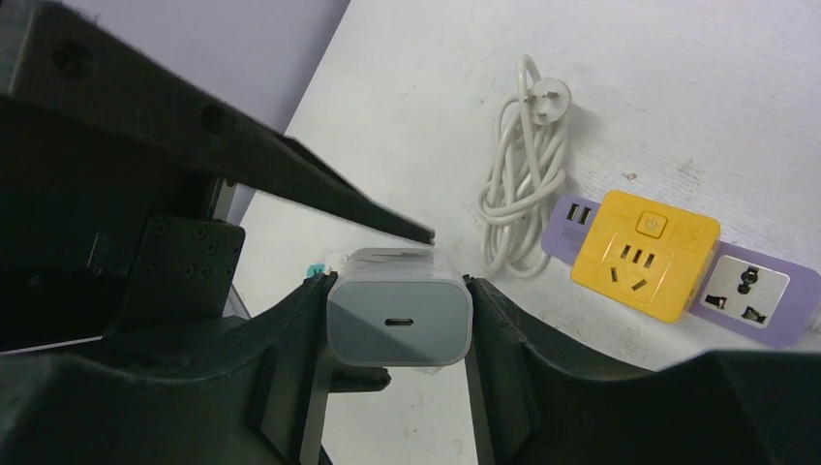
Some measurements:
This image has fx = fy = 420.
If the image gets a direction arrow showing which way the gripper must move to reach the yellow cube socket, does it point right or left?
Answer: right
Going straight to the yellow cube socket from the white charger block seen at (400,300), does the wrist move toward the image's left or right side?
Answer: right
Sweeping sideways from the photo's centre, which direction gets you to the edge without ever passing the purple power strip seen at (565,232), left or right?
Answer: left
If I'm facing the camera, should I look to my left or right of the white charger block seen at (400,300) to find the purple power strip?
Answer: left
